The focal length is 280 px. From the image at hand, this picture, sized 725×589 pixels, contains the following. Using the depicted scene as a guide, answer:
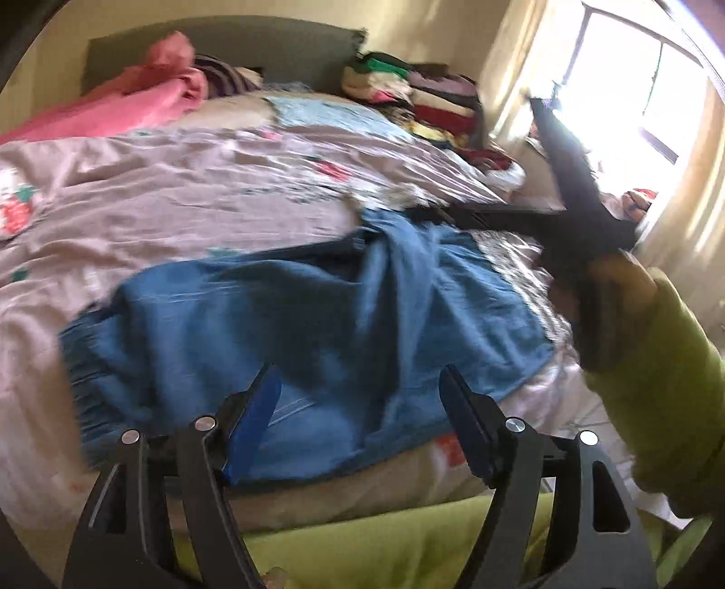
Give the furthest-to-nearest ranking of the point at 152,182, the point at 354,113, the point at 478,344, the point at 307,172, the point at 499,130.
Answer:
the point at 499,130 → the point at 354,113 → the point at 307,172 → the point at 152,182 → the point at 478,344

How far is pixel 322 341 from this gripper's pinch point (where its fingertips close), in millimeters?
71

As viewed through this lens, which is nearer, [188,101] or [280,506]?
[280,506]

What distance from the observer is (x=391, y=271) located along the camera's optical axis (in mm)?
239

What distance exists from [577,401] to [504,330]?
0.20m

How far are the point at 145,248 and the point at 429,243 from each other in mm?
315

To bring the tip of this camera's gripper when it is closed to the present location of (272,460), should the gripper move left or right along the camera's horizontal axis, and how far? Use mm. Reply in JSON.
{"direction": "left", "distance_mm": 50}

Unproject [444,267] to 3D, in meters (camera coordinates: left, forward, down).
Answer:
(-0.096, 0.305, -0.035)

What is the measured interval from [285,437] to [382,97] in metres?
1.87

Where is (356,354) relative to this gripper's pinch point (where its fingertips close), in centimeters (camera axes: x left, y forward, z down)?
(0.2, 6.8, 0.5)

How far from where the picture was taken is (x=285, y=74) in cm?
144.1

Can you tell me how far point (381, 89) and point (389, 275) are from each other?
1.75 meters

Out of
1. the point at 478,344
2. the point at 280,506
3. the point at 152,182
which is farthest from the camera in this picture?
the point at 152,182

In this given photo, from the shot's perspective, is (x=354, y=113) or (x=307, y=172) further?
(x=354, y=113)

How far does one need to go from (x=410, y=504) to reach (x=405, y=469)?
1.36 inches

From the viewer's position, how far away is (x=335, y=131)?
2.089 feet

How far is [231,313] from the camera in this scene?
18.5 centimetres

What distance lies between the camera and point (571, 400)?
0.28 metres

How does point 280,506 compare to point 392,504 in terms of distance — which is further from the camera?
point 392,504

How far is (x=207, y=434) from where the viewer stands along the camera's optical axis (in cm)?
6.4

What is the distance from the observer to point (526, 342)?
0.27 m

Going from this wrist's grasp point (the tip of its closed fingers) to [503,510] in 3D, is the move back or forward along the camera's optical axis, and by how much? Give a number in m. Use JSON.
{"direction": "back", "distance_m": 0.089}

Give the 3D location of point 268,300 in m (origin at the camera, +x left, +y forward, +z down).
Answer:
(0.068, 0.199, 0.001)

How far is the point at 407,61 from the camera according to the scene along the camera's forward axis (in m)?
1.43

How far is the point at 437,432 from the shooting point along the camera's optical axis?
0.19m

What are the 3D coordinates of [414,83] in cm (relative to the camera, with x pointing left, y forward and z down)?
(-37.4, 145.2, -146.3)

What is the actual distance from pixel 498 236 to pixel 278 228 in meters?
0.34
